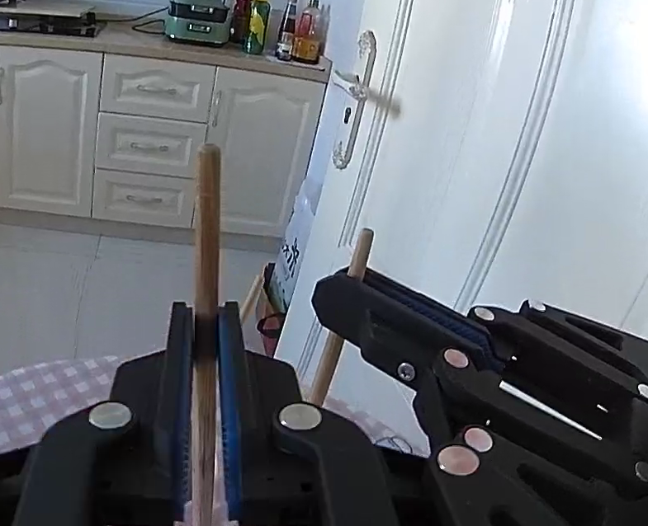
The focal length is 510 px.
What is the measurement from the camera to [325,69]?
5.805 ft

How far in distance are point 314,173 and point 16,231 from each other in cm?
116.9

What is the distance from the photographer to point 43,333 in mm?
1348

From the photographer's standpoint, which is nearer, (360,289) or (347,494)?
(347,494)

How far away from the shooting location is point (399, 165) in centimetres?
77.2

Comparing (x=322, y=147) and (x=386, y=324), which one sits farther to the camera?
(x=322, y=147)

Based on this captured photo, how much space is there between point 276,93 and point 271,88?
26mm

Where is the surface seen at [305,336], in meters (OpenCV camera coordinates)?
(-0.034, 0.150, 1.038)

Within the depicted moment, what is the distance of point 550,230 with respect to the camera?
1.705ft

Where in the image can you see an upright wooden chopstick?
[206,227]

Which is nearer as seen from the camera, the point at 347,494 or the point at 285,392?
the point at 347,494

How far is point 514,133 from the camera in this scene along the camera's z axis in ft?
1.804

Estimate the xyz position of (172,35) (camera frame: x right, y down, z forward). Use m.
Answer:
(-0.538, -0.839, 1.678)

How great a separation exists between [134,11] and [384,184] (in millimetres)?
1704

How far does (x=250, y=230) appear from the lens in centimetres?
204.3

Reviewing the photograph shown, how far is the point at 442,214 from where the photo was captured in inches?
26.80

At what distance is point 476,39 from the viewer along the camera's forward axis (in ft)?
1.938

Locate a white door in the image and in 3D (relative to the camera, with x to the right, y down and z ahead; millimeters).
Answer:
(574, 144), at (269, -111, 482)

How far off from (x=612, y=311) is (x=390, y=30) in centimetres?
54.6
